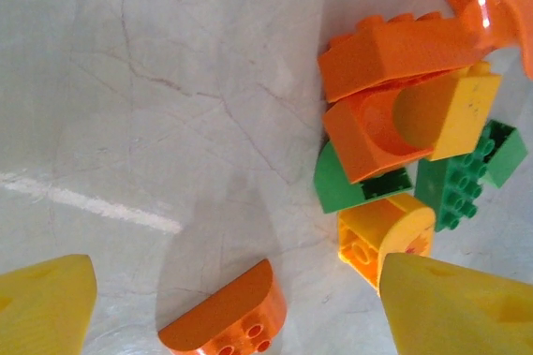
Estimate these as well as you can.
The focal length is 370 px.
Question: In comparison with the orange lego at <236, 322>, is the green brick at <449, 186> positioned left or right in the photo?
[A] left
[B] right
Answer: B

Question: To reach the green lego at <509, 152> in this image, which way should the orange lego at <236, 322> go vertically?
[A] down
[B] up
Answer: B

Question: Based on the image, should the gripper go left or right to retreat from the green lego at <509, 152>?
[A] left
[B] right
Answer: A

